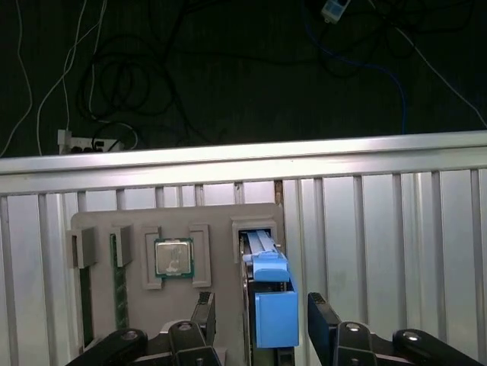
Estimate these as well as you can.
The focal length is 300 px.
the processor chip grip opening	0.036 m
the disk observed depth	0.144 m
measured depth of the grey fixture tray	0.294 m
